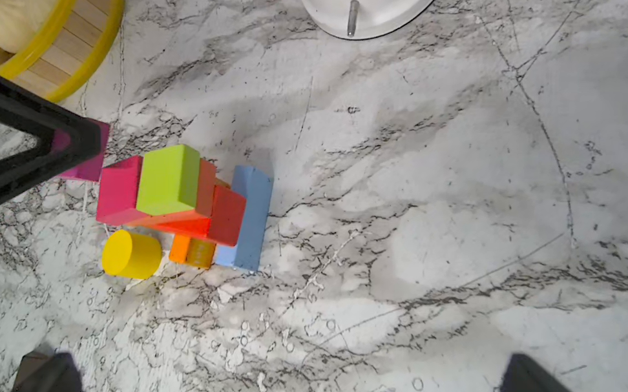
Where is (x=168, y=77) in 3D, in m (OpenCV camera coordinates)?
(-0.135, -0.103, 0.383)

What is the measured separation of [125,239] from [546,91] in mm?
284

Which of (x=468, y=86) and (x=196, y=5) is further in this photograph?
(x=196, y=5)

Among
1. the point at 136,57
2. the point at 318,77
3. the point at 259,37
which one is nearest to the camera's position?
the point at 318,77

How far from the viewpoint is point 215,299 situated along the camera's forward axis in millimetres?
302

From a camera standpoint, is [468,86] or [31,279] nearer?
[468,86]

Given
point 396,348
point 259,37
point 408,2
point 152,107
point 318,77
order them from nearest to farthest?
point 396,348 → point 408,2 → point 318,77 → point 259,37 → point 152,107

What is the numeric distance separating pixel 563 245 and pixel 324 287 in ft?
0.421

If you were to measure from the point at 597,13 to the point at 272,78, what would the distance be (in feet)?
0.689

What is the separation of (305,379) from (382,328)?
53mm

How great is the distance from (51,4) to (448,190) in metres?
0.400

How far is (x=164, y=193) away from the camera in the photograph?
223 mm

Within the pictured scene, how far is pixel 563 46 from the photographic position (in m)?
0.242

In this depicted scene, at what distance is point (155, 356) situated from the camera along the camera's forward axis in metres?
0.311

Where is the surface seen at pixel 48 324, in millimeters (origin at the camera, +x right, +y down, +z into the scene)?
(-222, 98, 366)

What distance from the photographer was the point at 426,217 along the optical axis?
25.3 centimetres

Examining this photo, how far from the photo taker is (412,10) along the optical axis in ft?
0.907

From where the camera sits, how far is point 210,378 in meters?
0.288

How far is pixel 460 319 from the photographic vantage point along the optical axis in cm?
23.4

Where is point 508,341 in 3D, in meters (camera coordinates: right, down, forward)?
(0.092, 0.063, 0.223)

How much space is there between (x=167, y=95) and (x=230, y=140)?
0.301 feet

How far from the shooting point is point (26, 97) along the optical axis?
0.182 meters

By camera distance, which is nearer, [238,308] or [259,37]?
[238,308]
